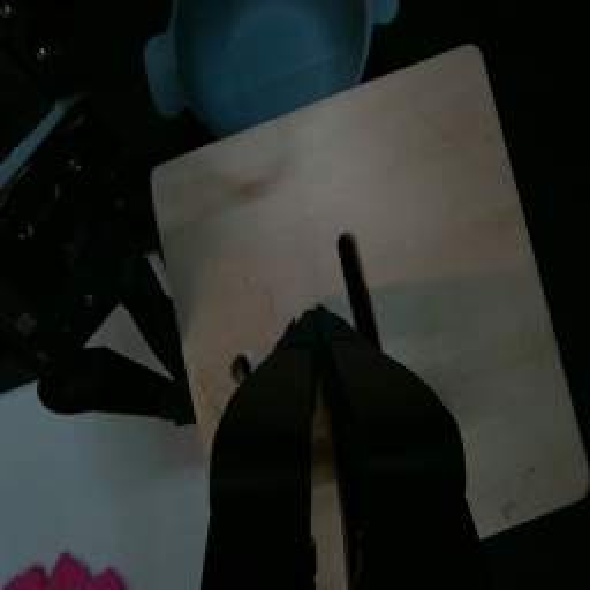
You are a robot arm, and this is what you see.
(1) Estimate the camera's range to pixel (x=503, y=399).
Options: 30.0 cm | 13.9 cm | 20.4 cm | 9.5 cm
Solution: 13.9 cm
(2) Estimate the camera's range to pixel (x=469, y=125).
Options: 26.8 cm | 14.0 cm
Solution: 14.0 cm
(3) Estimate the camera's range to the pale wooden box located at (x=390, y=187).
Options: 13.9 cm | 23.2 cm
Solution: 13.9 cm
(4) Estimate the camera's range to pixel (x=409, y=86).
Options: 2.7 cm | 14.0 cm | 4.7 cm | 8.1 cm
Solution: 14.0 cm
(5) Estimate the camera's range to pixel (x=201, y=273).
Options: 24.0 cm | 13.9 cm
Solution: 13.9 cm
